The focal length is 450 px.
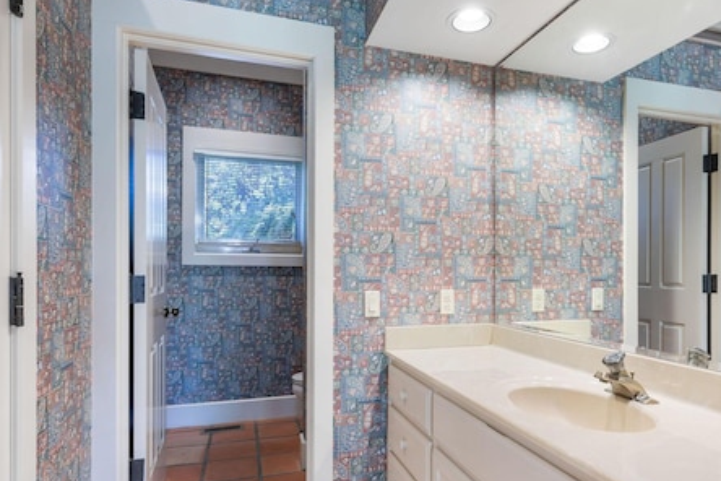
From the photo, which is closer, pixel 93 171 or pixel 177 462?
pixel 93 171

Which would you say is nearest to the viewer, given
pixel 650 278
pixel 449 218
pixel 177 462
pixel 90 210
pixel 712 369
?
pixel 712 369

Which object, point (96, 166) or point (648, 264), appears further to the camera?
point (96, 166)

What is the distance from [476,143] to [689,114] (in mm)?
1003

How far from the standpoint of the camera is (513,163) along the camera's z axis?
2.06 meters

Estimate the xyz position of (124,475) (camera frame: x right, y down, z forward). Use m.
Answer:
(-0.92, 0.92, 1.79)

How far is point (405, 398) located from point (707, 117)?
1.34 metres

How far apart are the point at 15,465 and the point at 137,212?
102 cm

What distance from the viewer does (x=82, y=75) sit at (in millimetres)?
1721

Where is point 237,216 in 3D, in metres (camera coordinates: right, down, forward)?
(-0.90, -0.16, 3.50)

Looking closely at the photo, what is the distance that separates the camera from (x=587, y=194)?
67.3 inches

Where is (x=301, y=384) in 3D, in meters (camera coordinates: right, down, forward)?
(-0.36, 0.91, 2.82)

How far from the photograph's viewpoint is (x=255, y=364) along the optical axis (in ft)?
11.4

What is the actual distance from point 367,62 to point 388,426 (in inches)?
63.2

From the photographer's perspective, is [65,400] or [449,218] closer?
[65,400]

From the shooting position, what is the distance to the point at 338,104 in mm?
2015

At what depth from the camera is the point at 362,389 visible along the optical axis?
1972mm

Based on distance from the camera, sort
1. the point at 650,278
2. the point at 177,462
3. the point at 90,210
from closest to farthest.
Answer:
1. the point at 650,278
2. the point at 90,210
3. the point at 177,462

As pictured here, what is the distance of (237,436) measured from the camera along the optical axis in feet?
10.3

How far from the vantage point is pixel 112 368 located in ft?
5.80

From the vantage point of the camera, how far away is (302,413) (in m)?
2.73

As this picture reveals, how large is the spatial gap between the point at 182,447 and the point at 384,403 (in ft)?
5.60

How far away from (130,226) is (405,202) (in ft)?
3.75
